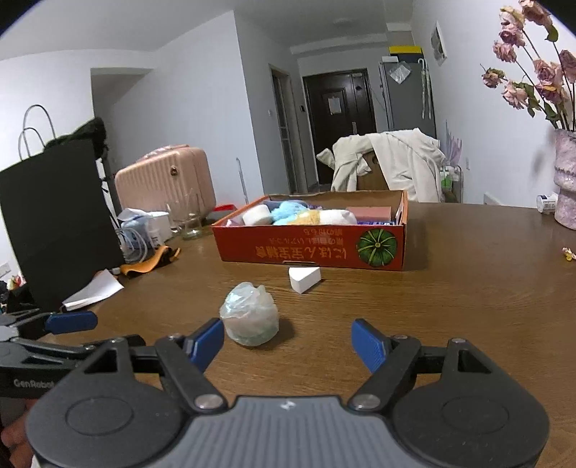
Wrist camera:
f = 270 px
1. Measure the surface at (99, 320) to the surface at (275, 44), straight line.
I'd say 431.6 cm.
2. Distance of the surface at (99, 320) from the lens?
That's 36.1 cm.
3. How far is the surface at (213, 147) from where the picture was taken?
The depth is 291.3 cm.
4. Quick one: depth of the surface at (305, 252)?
41.5 cm, roughly.
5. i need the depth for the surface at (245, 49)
It's 237.5 cm away.
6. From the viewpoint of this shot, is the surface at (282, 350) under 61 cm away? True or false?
True.
